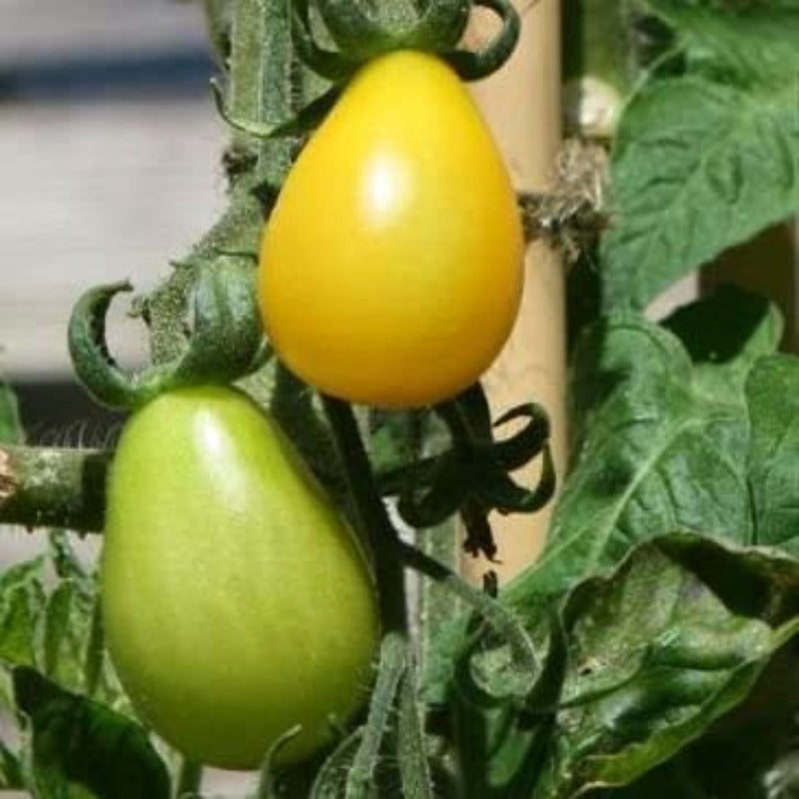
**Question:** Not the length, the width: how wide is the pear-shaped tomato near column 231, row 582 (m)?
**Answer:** 0.030

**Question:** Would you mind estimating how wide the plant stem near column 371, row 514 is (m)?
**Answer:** 0.003

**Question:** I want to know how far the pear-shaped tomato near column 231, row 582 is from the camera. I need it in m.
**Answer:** 0.486

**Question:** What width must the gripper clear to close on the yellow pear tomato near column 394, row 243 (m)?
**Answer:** 0.028

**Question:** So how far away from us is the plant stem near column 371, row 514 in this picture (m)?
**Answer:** 0.501

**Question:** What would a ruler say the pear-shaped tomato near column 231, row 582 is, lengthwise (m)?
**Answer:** 0.044

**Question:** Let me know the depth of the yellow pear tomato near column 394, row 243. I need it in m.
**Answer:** 0.474

